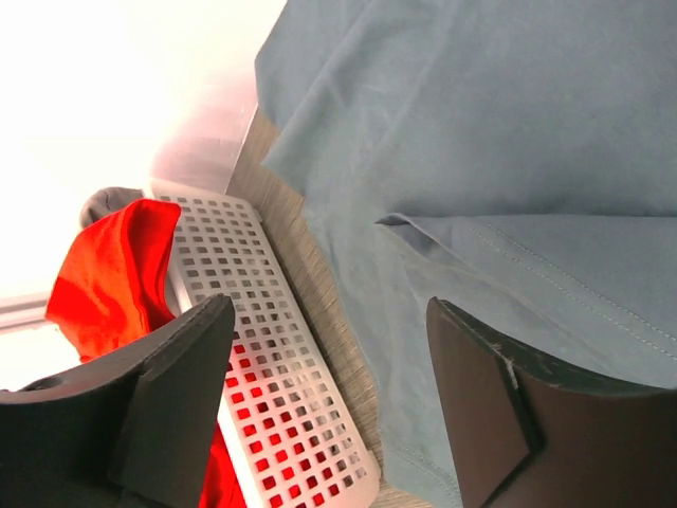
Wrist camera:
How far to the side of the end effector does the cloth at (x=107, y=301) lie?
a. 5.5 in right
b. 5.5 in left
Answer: b.
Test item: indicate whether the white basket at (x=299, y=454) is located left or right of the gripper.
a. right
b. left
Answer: b.
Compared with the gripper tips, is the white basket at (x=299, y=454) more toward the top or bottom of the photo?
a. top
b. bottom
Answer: b.
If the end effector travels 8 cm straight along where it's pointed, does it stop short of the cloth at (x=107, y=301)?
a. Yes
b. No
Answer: b.
